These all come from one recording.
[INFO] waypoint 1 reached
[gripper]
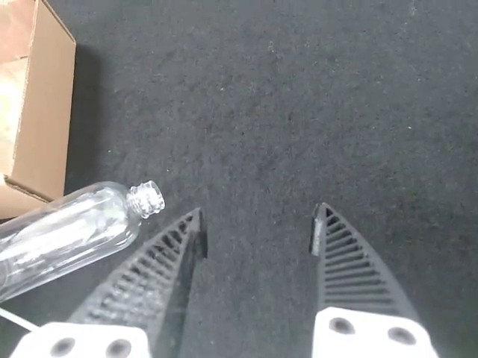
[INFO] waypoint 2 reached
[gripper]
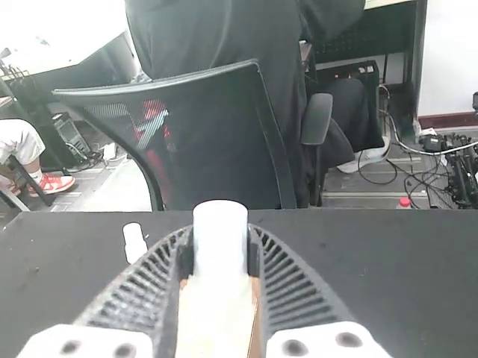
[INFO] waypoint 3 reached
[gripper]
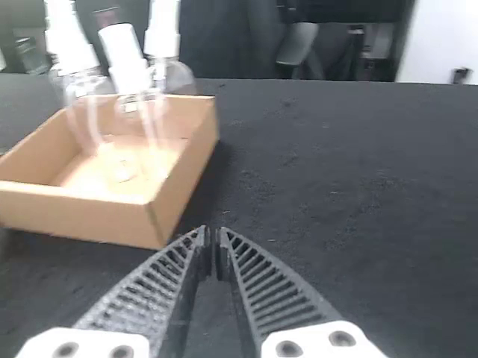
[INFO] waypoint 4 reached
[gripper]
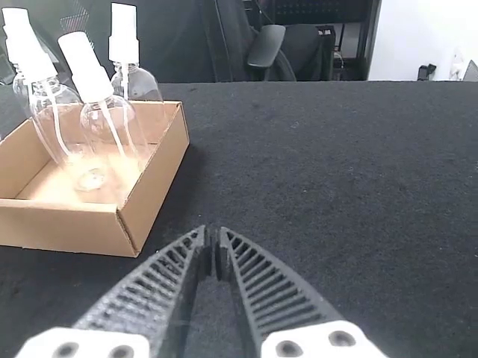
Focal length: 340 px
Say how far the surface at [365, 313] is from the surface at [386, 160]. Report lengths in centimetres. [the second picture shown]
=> 132.0 centimeters
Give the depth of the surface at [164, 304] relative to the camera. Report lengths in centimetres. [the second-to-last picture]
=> 9.5 centimeters
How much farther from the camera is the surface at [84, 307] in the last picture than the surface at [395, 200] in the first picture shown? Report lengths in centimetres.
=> 3.2 centimeters
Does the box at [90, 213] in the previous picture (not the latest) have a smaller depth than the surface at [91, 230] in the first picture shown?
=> no
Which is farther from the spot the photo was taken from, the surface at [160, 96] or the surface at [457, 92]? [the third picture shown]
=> the surface at [457, 92]
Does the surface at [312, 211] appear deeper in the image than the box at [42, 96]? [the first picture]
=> no
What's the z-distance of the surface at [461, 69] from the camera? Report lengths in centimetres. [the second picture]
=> 146.6 centimeters
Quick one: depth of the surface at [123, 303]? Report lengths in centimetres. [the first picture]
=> 8.8 centimeters
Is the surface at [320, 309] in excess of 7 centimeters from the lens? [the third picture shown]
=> yes
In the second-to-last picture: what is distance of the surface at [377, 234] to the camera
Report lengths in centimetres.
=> 24.3 centimeters
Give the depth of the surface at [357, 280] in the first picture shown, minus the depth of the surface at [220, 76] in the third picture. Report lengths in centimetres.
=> -63.4 centimeters
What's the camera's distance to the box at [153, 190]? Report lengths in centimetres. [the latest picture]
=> 27.3 centimeters
